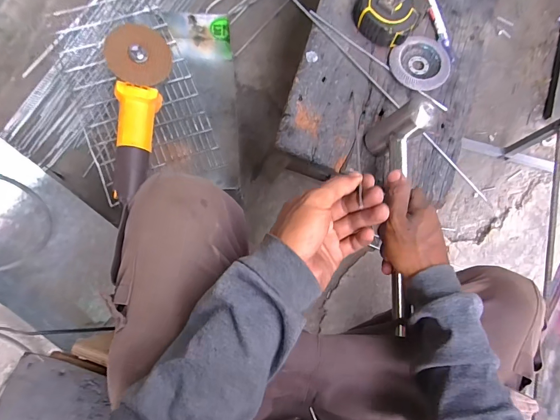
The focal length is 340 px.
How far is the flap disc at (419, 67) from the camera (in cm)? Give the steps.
Opposite edges: (388, 63), (451, 63)
Real span ≈ 8.5 cm
Apparent span = 451 - 388 = 63 px
Distance from the camera = focal length * real span / apparent span = 340 * 8.5 / 63 = 45.9 cm
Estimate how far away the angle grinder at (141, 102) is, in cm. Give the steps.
Opposite edges: (118, 26), (130, 199)
Real span ≈ 29.7 cm
Apparent span = sqrt((130 - 118)^2 + (199 - 26)^2) = 173 px
Distance from the camera = focal length * real span / apparent span = 340 * 29.7 / 173 = 58.4 cm
